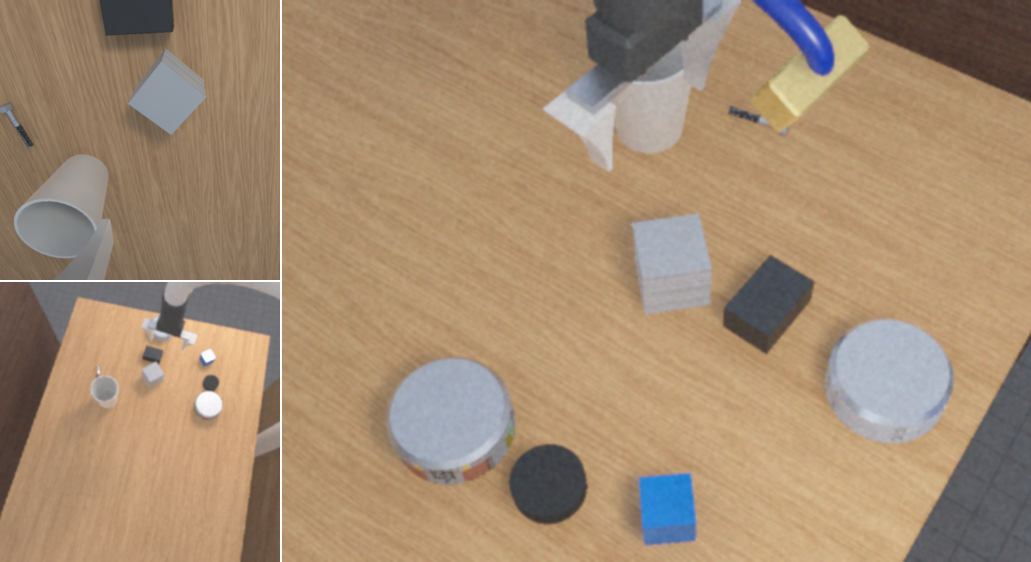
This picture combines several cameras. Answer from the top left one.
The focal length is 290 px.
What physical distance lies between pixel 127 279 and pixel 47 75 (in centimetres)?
33.9

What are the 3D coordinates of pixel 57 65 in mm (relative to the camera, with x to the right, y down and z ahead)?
(-83, -76, 313)

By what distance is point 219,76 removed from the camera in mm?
291

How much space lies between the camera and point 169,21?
247 mm

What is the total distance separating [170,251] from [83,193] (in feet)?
0.663

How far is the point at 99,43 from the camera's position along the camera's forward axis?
0.294 m

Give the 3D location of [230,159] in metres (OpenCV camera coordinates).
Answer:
(0.109, 0.024, 0.338)

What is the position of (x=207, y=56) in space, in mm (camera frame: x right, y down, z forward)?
(67, -84, 283)

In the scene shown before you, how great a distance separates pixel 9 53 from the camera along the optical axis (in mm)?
314

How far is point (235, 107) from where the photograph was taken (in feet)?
1.001

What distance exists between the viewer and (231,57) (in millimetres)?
280

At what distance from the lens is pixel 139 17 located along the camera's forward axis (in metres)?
0.250

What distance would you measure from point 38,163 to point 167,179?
16.0 centimetres

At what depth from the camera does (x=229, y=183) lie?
14.02 inches

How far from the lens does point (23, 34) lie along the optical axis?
0.302m
